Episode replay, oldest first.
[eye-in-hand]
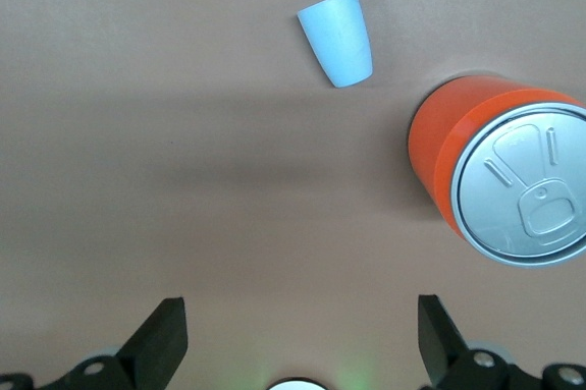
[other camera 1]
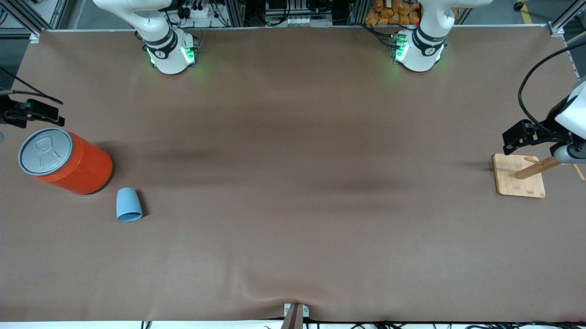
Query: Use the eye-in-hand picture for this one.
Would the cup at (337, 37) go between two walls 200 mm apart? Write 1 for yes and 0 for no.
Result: 1
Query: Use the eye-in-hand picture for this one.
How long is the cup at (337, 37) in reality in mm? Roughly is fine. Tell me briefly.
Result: Probably 106 mm.
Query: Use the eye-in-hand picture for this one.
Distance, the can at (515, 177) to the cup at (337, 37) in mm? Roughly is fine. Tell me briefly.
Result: 248 mm or so.
